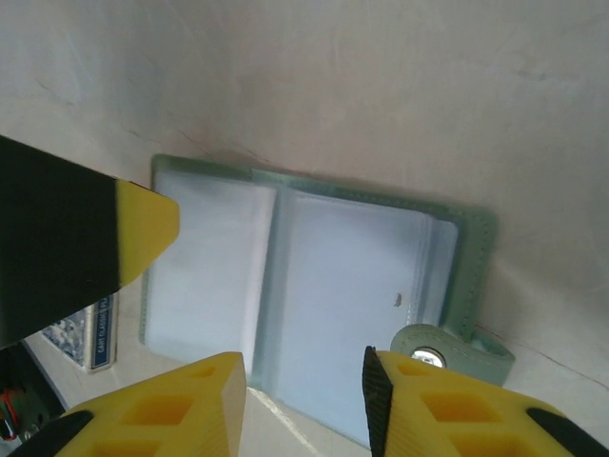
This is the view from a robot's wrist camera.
Q: Is the spot at pixel x=316, y=321 less than 0.22 m out from the lens? Return a boolean.
A: True
Q: The spot at pixel x=415, y=121: more than 0.095 m from the lens or not? Return a boolean.
A: True
Q: Guess how far the spot at pixel x=58, y=278 is from the lens.
A: 0.111 m
Q: What's the camera depth reading for the spot at pixel x=17, y=39?
A: 0.278 m
